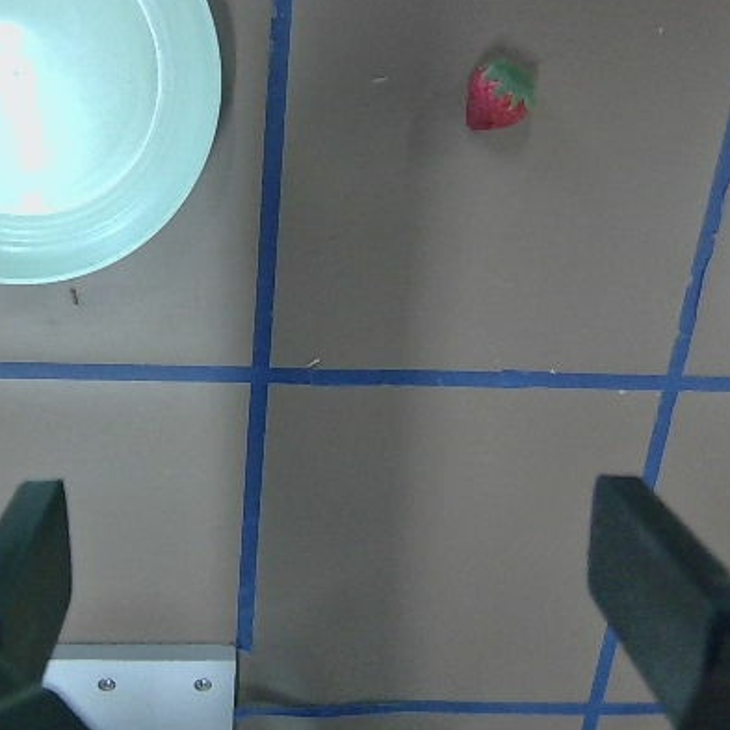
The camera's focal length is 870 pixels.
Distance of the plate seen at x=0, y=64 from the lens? 41.0 centimeters
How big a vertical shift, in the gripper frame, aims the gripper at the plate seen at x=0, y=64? 8.9 centimeters up
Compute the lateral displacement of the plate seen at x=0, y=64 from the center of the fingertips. 14.2 centimeters to the left
